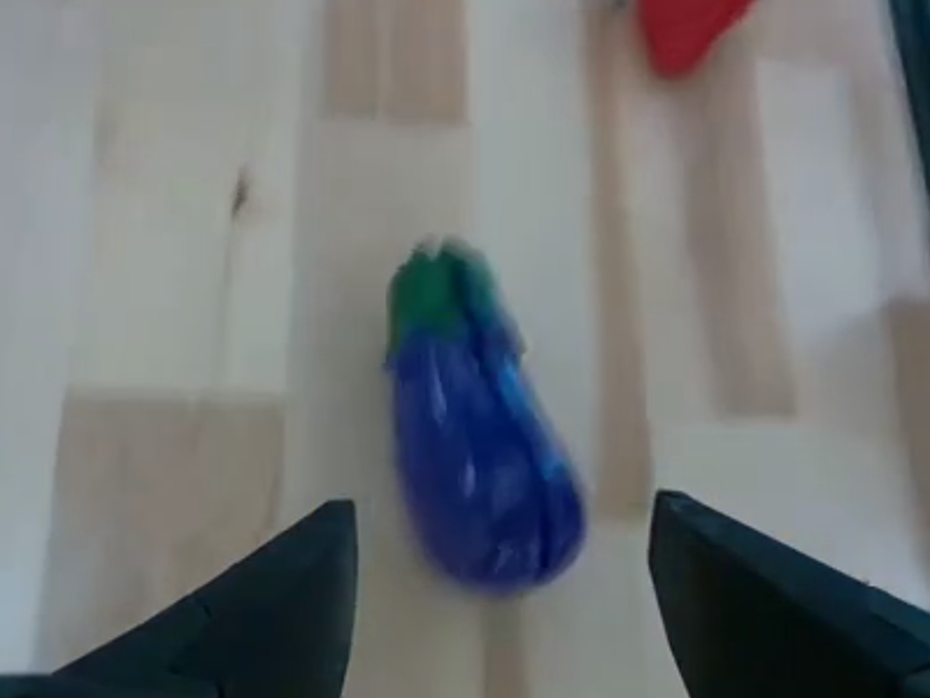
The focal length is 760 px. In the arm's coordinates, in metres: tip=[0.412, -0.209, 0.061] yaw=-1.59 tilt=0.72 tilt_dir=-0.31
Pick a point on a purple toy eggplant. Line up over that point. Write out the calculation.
Purple toy eggplant: pixel (477, 452)
Where the gripper would land: (441, 558)
Offset right in the picture ~ 0.005 m
Offset up in the picture ~ 0.019 m
Picture right, in the arm's axes = (cos(yaw), sin(yaw)) = (cos(-1.59), sin(-1.59)) = (-0.019, -1.000)
Picture up, in the arm's axes = (-sin(yaw), cos(yaw)) = (1.000, -0.019)
Move = offset right * picture right + offset up * picture up = 0.005 * (-0.019, -1.000) + 0.019 * (1.000, -0.019) = (0.019, -0.005) m
New position = tip + move = (0.412, -0.209) + (0.019, -0.005) = (0.431, -0.214) m
Length of the move = sqrt(0.019**2 + (-0.005)**2) = 0.01965 m
Lined up before moving (within 0.02 m)? 0.01965 < 0.02, so yes
